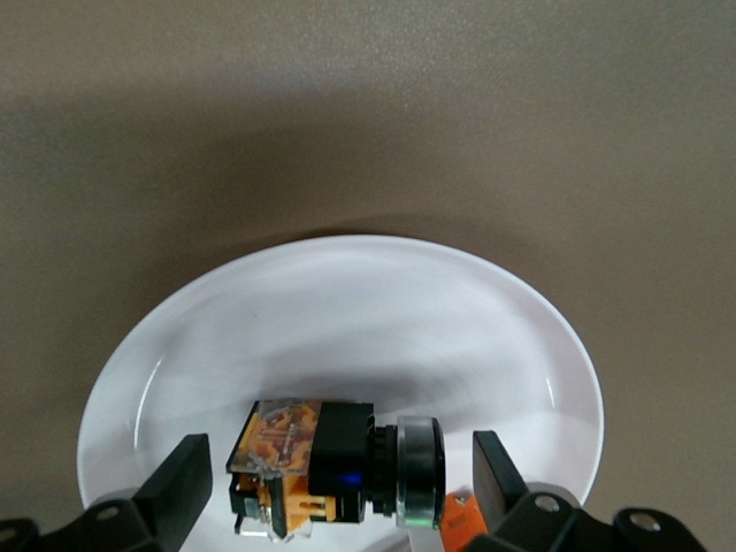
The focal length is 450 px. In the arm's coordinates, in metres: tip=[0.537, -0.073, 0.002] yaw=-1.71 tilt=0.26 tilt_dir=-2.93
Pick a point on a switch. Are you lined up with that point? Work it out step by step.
Switch: at (329, 462)
Spot straight below the gripper: (341, 439)
Gap right in the image ≈ -0.004 m
Gap up in the image ≈ 0.010 m (measured parallel to the ground, though from here the point appears below the landing spot)
Image right, in the arm's axes = (cos(yaw), sin(yaw)) = (cos(-1.71), sin(-1.71)) = (-0.139, -0.990)
Image up, in the arm's axes = (-sin(yaw), cos(yaw)) = (0.990, -0.139)
Move = gap right × image right + gap up × image up = -0.004 × (-0.139, -0.990) + 0.010 × (0.990, -0.139) = (0.010, 0.003) m
Target = tip + move = (0.537, -0.073) + (0.010, 0.003) = (0.547, -0.070) m
Distance to move = √(0.010² + 0.003²) = 0.010 m
Lined up (within 0.02 m)? 0.010 < 0.02, so yes
